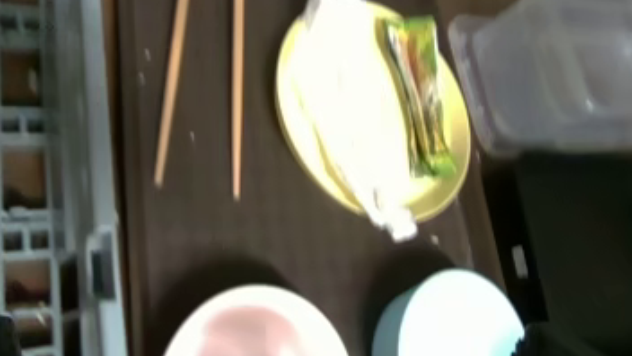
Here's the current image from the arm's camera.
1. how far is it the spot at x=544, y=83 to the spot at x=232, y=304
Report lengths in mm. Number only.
336
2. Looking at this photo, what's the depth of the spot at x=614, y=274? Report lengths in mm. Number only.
591
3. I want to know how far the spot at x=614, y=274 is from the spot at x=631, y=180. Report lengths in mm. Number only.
120
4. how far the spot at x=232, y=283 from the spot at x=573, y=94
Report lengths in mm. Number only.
312
